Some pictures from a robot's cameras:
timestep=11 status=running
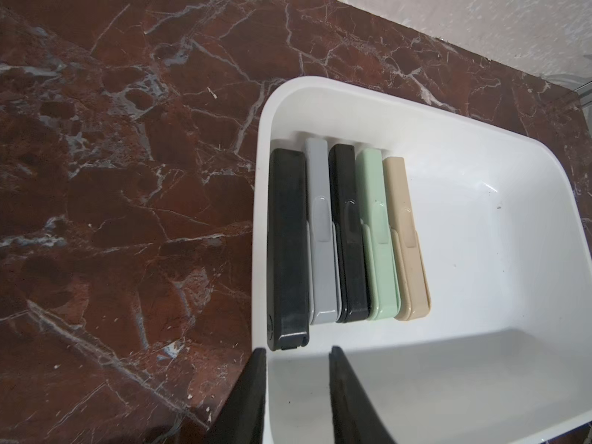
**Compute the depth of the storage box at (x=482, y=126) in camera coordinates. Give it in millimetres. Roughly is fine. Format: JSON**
{"estimate_mm": 234}

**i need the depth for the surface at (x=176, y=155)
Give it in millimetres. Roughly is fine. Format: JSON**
{"estimate_mm": 206}

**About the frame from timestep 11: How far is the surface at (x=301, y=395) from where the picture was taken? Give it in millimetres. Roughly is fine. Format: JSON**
{"estimate_mm": 196}

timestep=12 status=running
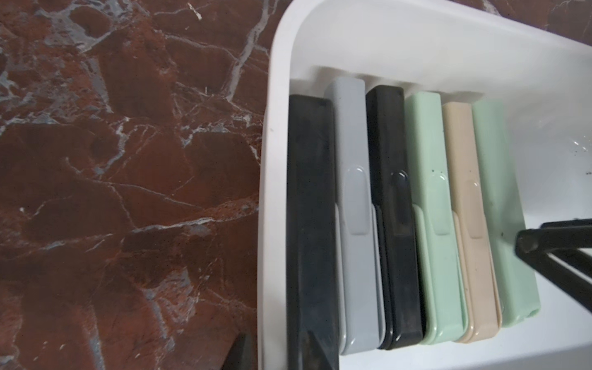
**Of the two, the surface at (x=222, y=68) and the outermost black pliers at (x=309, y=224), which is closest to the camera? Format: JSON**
{"estimate": "outermost black pliers at (x=309, y=224)"}

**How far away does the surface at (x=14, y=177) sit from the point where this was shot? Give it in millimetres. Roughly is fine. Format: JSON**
{"estimate_mm": 126}

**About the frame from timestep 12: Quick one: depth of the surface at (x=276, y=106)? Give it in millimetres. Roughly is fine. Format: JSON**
{"estimate_mm": 104}

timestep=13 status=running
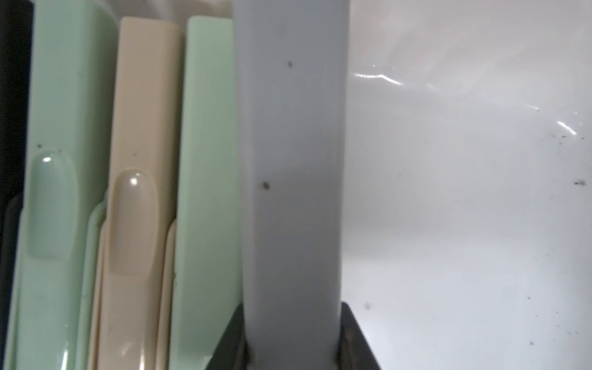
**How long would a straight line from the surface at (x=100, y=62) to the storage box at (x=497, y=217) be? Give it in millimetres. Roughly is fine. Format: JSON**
{"estimate_mm": 177}

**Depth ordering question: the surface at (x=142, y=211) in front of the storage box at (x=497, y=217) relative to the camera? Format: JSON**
{"estimate": true}

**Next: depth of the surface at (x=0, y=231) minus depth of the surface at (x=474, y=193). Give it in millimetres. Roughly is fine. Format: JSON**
{"estimate_mm": -40}

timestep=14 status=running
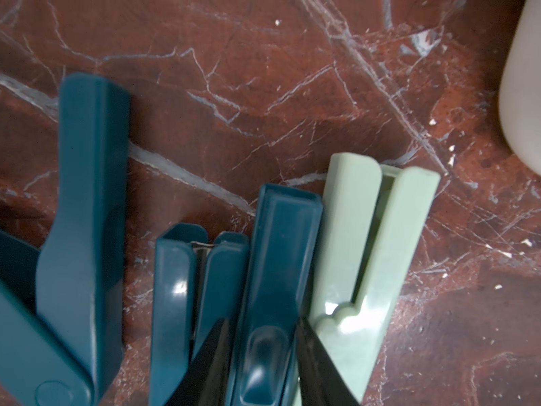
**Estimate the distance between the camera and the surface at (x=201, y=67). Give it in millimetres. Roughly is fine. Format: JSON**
{"estimate_mm": 100}

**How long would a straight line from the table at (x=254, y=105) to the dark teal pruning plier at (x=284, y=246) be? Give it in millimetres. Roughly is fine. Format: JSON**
{"estimate_mm": 62}

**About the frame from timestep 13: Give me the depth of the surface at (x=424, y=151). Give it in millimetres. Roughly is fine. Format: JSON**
{"estimate_mm": 129}

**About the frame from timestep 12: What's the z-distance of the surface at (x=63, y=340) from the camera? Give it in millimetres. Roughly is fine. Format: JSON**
{"estimate_mm": 123}

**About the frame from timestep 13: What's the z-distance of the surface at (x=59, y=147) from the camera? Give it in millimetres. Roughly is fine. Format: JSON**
{"estimate_mm": 90}

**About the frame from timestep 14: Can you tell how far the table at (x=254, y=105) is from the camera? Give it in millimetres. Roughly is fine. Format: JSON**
{"estimate_mm": 104}

